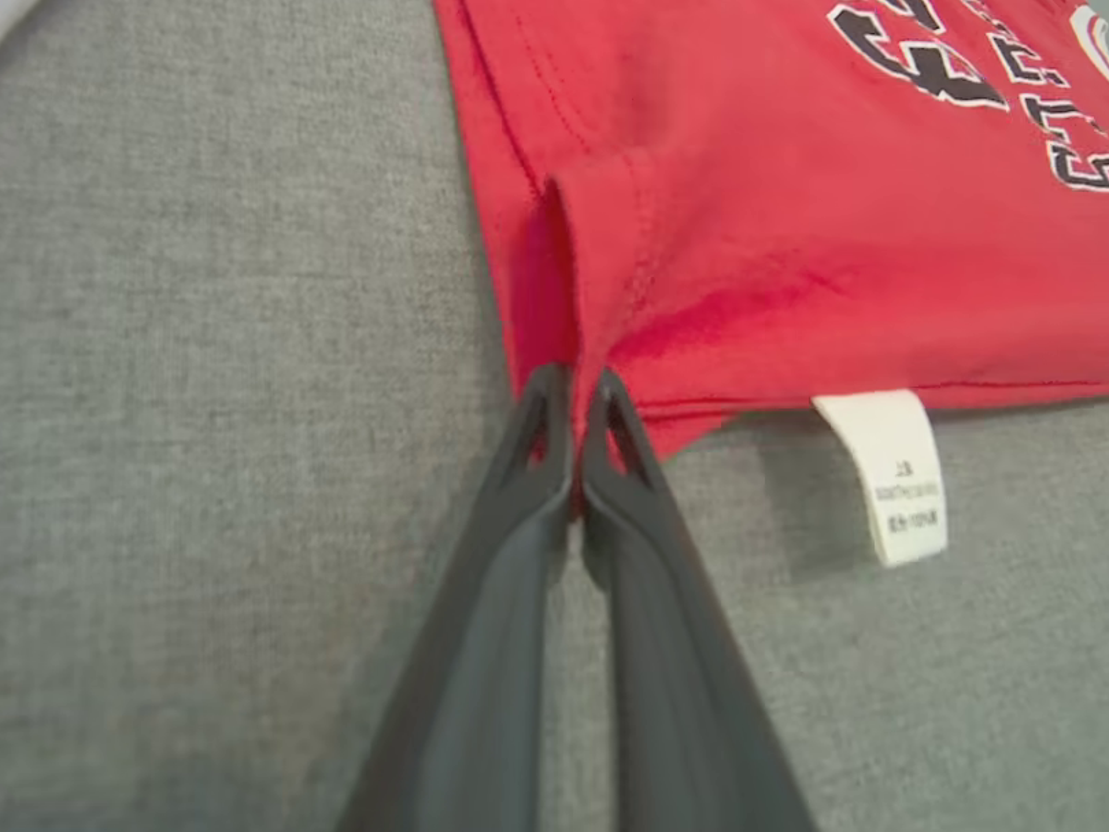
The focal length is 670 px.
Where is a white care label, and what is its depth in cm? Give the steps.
Pixel: (878, 421)
Edges: (864, 393), (931, 554)
Apparent size = √((931 − 864)² + (554 − 393)²) = 174 px
True size ≈ 3.1 cm
Distance from the camera = focal length × true size ÷ apparent size = 670 × 3.1 ÷ 174 = 11.9 cm
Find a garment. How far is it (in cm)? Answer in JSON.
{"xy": [841, 185], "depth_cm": 16.5}
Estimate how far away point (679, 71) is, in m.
0.157
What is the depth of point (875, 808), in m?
0.111
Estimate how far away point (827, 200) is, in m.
0.160
